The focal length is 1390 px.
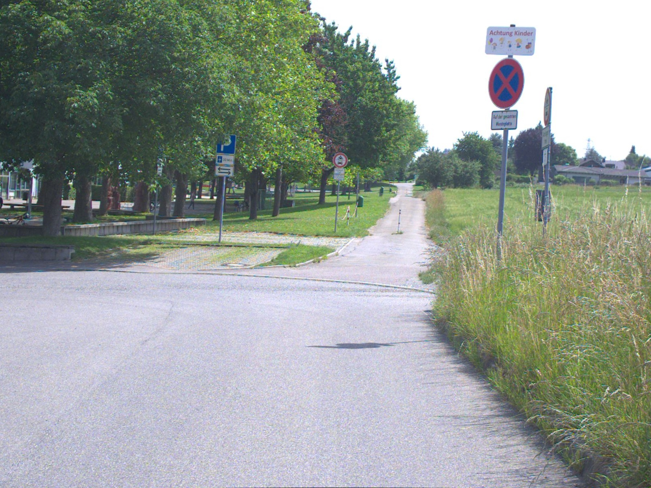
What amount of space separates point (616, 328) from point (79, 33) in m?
28.4

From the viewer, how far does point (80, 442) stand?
919 centimetres

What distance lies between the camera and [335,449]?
8.90 metres

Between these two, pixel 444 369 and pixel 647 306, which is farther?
pixel 444 369

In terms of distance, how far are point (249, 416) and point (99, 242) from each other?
30373 mm

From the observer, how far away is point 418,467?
827 cm

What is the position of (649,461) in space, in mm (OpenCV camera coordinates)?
(1574, 1051, 6775)

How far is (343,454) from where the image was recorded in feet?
28.4

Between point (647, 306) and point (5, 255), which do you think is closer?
point (647, 306)

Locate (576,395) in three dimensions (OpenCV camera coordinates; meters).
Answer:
(1.61, 0.97, 8.95)

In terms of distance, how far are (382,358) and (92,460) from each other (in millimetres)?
5908

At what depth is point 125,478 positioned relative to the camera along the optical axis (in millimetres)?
8098

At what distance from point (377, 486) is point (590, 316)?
2.62 meters

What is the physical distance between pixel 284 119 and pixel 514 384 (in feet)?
160

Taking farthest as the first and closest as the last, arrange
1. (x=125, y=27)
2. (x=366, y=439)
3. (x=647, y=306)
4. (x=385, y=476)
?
(x=125, y=27), (x=366, y=439), (x=647, y=306), (x=385, y=476)

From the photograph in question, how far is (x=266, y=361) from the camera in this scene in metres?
13.9

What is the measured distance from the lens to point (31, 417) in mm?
10248

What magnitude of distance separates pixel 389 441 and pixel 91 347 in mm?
6704

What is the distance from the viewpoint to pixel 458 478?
795 cm

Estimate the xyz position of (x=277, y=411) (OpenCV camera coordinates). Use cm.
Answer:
(-36, 126, 1057)

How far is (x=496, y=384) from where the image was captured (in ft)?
39.0

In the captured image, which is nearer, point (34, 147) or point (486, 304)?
point (486, 304)

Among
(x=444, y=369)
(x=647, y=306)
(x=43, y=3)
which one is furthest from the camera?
(x=43, y=3)
